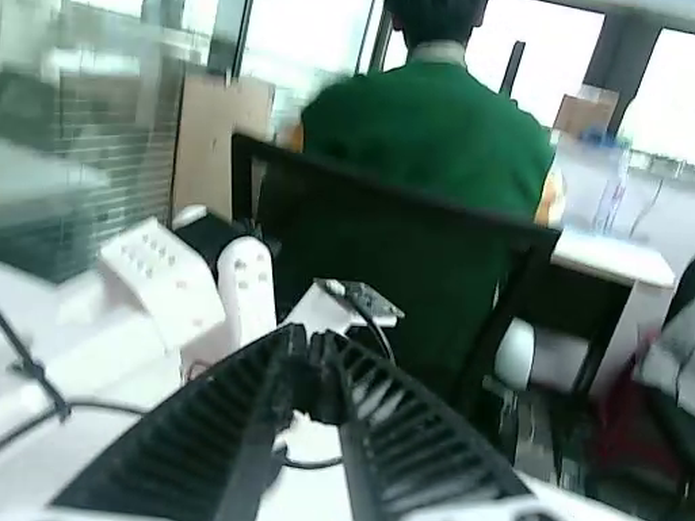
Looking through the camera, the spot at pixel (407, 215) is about 0.862 m away.
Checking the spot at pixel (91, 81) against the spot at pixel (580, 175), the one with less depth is the spot at pixel (91, 81).
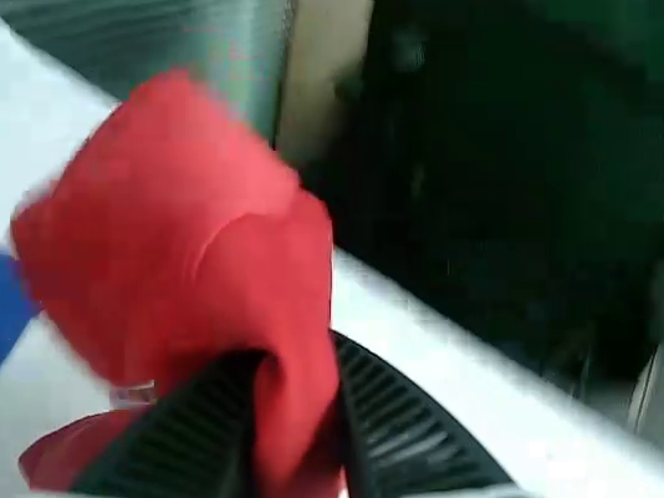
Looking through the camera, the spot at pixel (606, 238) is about 0.641 m away.
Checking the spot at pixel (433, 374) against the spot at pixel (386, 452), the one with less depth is the spot at pixel (386, 452).
